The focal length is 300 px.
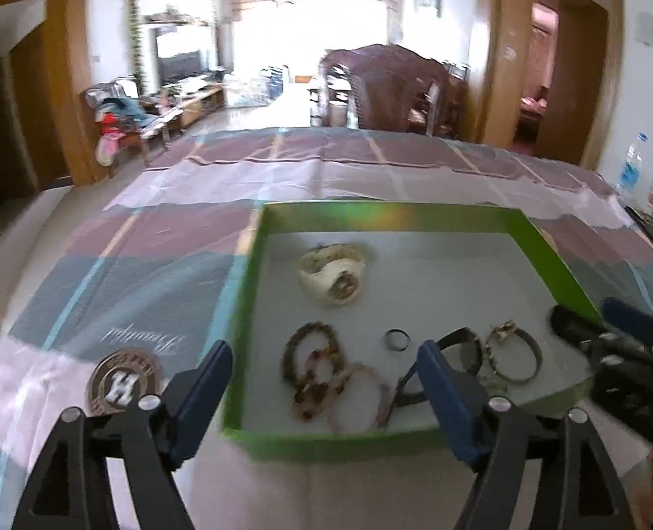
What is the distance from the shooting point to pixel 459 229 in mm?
293

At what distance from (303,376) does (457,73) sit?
115.10 inches

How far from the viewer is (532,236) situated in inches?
10.15

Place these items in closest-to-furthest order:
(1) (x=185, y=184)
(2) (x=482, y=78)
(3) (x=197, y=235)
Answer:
(3) (x=197, y=235) < (1) (x=185, y=184) < (2) (x=482, y=78)

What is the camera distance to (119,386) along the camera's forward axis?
194mm

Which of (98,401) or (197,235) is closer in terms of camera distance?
(98,401)

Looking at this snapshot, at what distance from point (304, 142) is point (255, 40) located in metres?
5.475

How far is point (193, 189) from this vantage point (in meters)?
0.442

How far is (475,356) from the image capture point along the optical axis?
198 millimetres

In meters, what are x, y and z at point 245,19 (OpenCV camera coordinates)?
(-1.494, -4.553, 3.961)

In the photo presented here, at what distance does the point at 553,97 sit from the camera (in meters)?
2.080

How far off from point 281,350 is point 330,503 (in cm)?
12.7

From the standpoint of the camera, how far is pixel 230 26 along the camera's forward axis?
4.026 metres

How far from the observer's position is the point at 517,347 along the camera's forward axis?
0.228 metres

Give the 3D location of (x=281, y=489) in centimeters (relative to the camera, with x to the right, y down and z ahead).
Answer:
(-2.9, 14.6, 15.2)

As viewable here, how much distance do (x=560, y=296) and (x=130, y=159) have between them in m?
3.676

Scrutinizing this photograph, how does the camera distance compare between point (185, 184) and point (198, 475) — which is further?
point (185, 184)

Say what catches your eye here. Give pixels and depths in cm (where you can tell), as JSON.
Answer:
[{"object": "black watch", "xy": [468, 350], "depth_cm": 21.1}, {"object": "metal bangle", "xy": [515, 355]}, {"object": "green-walled tray", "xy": [246, 297], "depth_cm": 19.3}, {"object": "cream watch", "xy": [333, 273], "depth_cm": 24.7}, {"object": "dark ring", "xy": [397, 341]}, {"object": "round H-logo emblem", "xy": [122, 387], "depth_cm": 19.4}]
